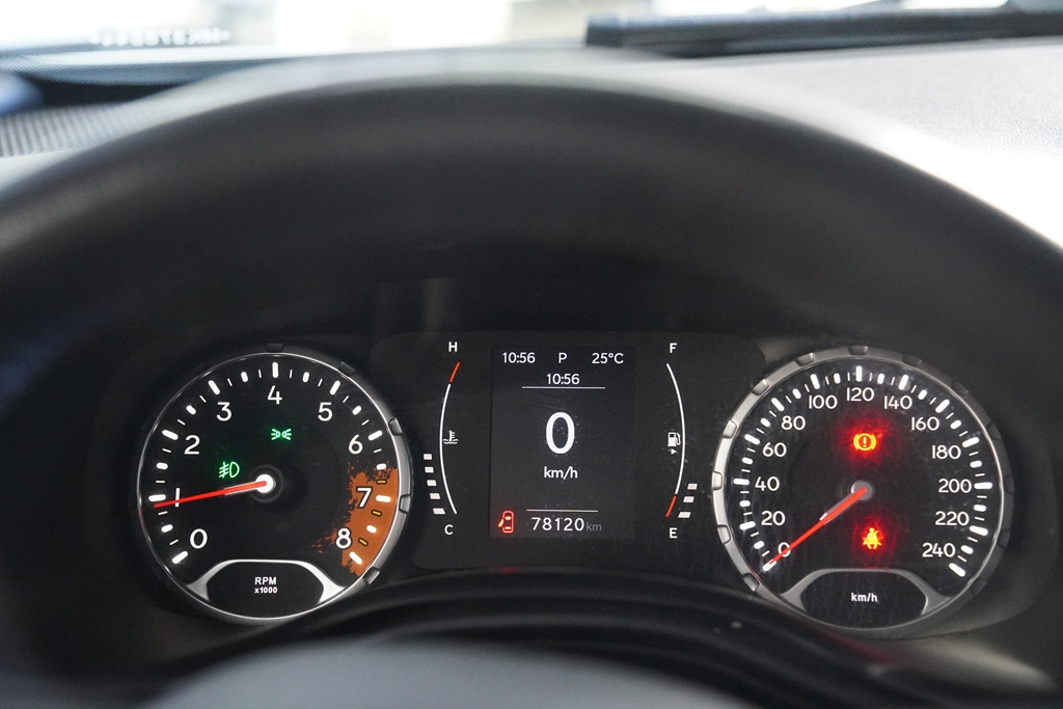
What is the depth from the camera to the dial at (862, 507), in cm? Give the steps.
Edges: (712, 488), (1013, 488)
Physical size parallel to the image plane ≈ 11.0 cm
Apparent size = 1013 - 712 = 301 px
Focal length ≈ 1620 px
Distance from the camera = focal length * physical size / apparent size = 1620 * 11.0 / 301 = 59.2 cm
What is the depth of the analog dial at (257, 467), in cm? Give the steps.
Edges: (273, 344), (273, 621)
Physical size parallel to the image plane ≈ 10.4 cm
Apparent size = 621 - 344 = 277 px
Distance from the camera = focal length * physical size / apparent size = 1620 * 10.4 / 277 = 60.8 cm
